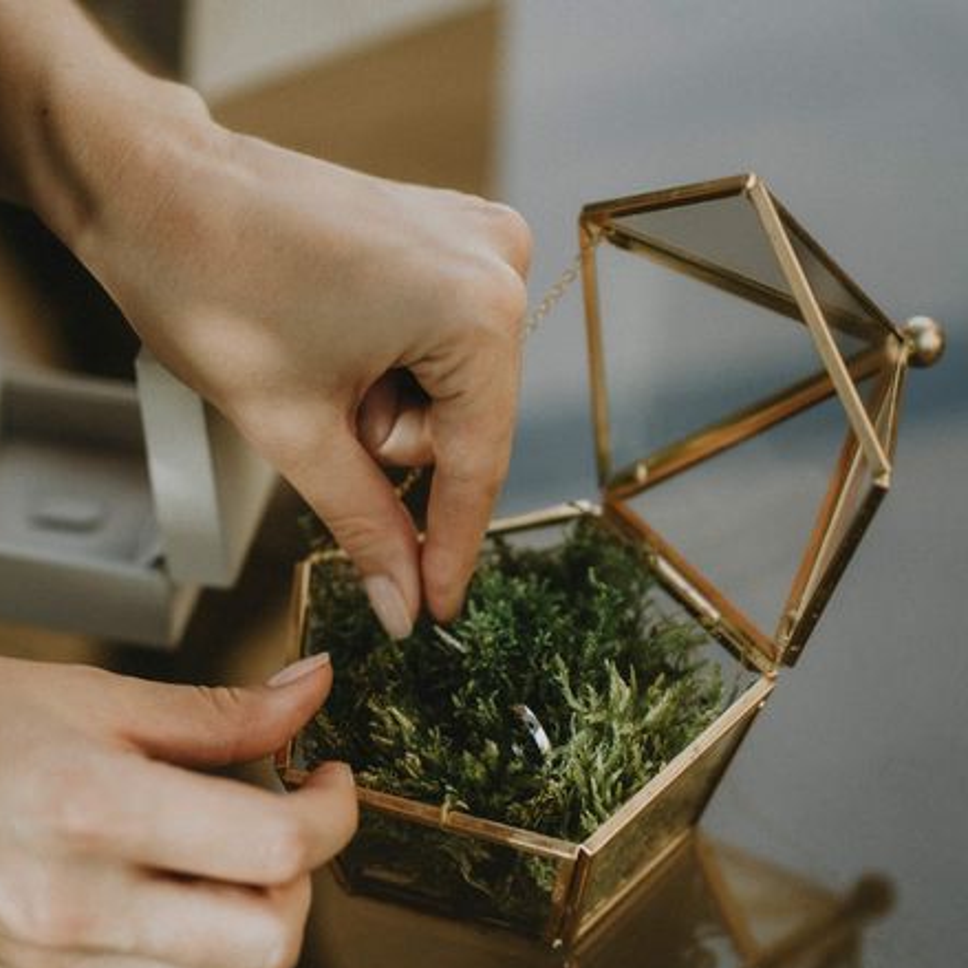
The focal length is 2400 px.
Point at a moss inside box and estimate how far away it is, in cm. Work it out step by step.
Location: (479, 691)
Endpoints: (347, 854), (682, 611)
Size in pixels = √((682 − 347)² + (854 − 611)²) = 414 px
True size ≈ 7.2 cm
Distance = focal length × true size / size in pixels = 2400 × 7.2 / 414 = 41.7 cm
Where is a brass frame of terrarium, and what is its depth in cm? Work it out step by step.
Location: (673, 572)
Endpoints: (541, 936), (812, 241)
Size in pixels = √((812 − 541)² + (936 − 241)²) = 746 px
True size ≈ 12.6 cm
Distance = focal length × true size / size in pixels = 2400 × 12.6 / 746 = 40.5 cm
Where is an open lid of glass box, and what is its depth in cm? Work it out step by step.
Location: (739, 400)
Endpoints: (691, 188), (797, 655)
Size in pixels = √((797 − 691)² + (655 − 188)²) = 479 px
True size ≈ 9.0 cm
Distance = focal length × true size / size in pixels = 2400 × 9.0 / 479 = 45.1 cm
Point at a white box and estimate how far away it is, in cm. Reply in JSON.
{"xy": [84, 508], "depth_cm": 49.5}
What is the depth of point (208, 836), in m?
0.37
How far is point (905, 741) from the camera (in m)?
0.47
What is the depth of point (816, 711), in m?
0.47
